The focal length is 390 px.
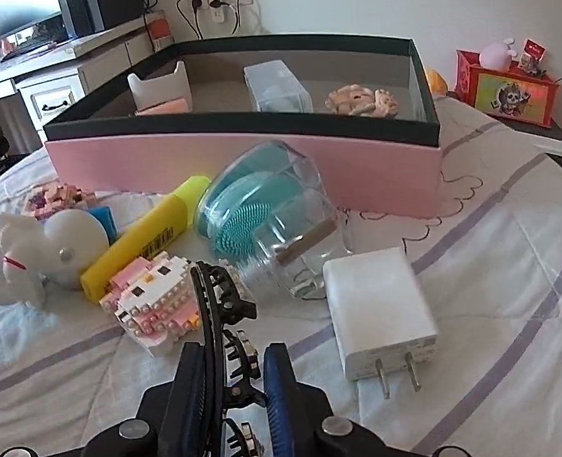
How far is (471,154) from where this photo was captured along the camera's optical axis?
27.5 centimetres

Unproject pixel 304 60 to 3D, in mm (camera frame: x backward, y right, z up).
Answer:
(-404, 30, 186)

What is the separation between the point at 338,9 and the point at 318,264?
130.9 centimetres

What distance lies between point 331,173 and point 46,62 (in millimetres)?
1156

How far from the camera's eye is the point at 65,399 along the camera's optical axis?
13.8cm

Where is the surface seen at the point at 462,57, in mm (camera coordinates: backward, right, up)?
(-1109, 618, 574)

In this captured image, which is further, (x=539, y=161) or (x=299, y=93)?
(x=539, y=161)

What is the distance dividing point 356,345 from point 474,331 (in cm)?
6.3

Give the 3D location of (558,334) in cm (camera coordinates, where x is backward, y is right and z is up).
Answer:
(-14.6, 13.6, -4.6)

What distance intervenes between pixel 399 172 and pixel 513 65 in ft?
4.06

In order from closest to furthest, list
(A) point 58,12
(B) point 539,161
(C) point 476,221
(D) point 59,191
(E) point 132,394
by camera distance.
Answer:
(E) point 132,394, (C) point 476,221, (D) point 59,191, (B) point 539,161, (A) point 58,12

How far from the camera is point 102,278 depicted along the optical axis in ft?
0.59

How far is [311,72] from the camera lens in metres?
0.41

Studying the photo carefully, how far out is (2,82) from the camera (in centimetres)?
102.3

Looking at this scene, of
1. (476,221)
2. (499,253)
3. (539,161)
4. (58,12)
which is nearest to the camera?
(499,253)

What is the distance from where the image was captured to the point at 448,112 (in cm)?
34.0

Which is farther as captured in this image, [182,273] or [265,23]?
[265,23]

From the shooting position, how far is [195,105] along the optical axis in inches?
15.06

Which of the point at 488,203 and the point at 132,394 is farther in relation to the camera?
the point at 488,203

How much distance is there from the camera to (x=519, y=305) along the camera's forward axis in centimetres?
16.3

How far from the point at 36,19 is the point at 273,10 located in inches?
39.55

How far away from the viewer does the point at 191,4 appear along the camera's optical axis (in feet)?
4.19

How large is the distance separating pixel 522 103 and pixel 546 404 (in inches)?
48.81
